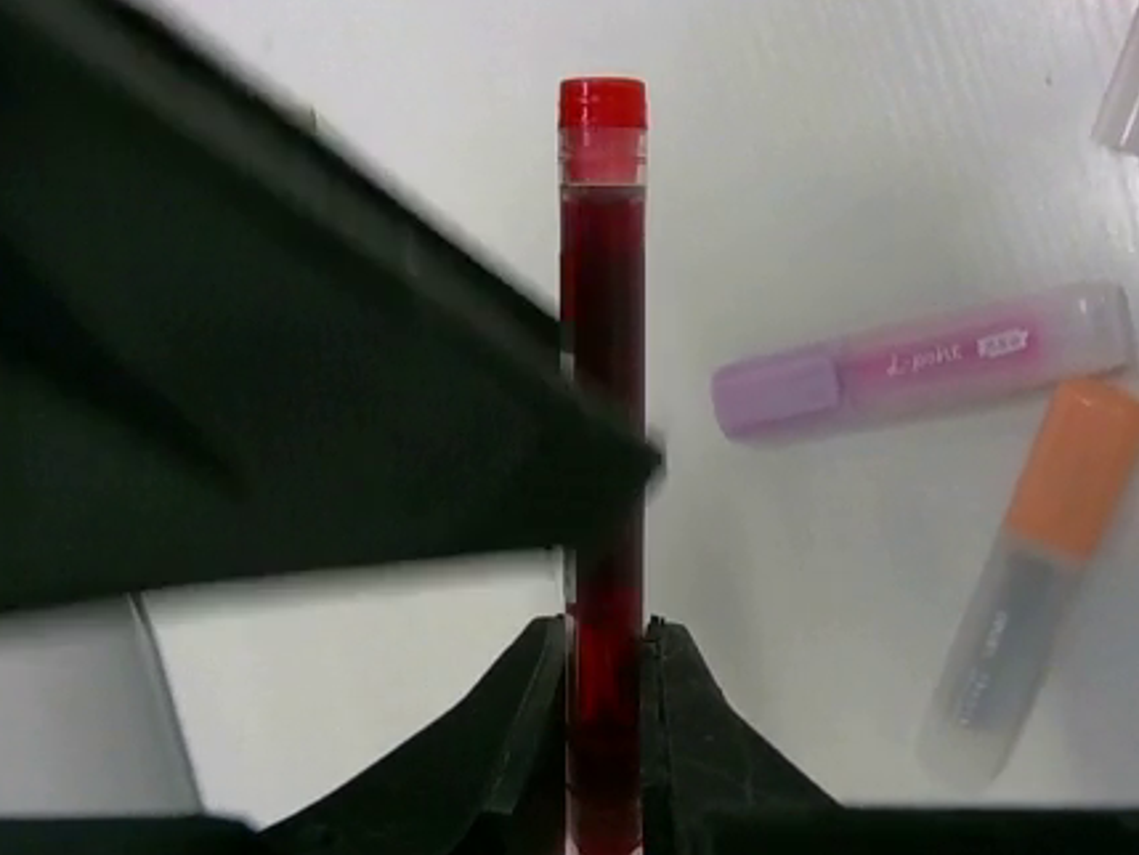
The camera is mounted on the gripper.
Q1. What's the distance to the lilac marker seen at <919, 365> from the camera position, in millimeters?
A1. The depth is 279mm.

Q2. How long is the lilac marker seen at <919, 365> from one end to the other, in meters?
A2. I'd put the lilac marker seen at <919, 365> at 0.12m.

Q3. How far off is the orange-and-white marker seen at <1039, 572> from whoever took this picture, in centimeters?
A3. Depth: 27cm.

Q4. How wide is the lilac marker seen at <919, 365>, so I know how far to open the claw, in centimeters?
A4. Somewhere near 3cm.

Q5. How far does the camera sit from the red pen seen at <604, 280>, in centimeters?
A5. Roughly 11cm from the viewpoint.

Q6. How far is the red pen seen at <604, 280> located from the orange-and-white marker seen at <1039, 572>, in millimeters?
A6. 193mm or so.

